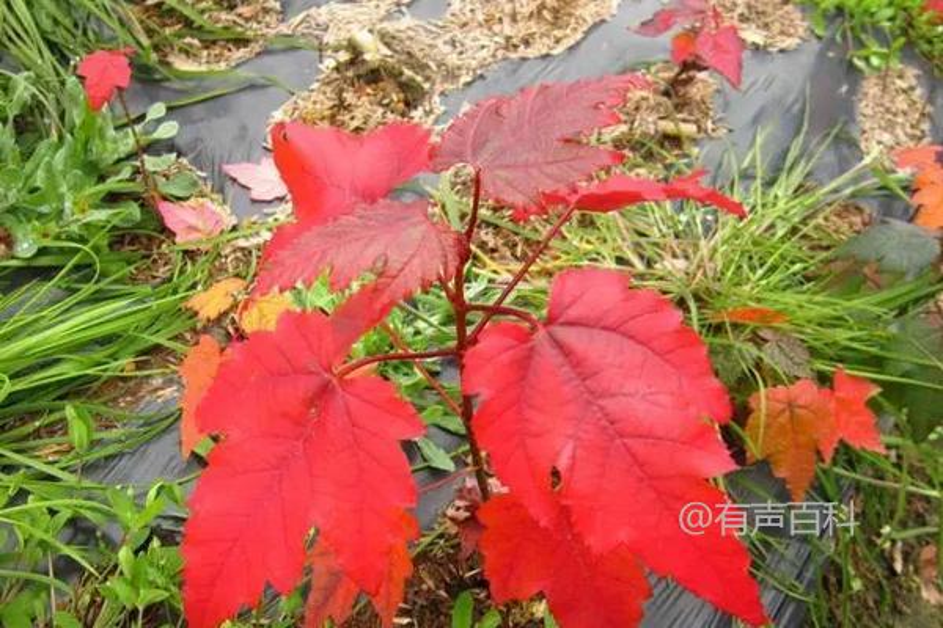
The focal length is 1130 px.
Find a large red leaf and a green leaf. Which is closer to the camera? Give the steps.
Large red leaf: pixel (612, 427), depth ≈ 37.3 cm
Green leaf: pixel (895, 247), depth ≈ 60.9 cm
Compare the depths: 37.3 < 60.9
Closer to the camera: large red leaf
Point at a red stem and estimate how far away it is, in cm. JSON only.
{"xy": [465, 344], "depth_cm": 43.0}
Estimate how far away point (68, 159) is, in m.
0.685
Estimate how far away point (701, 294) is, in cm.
64.3
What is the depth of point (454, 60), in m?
0.786
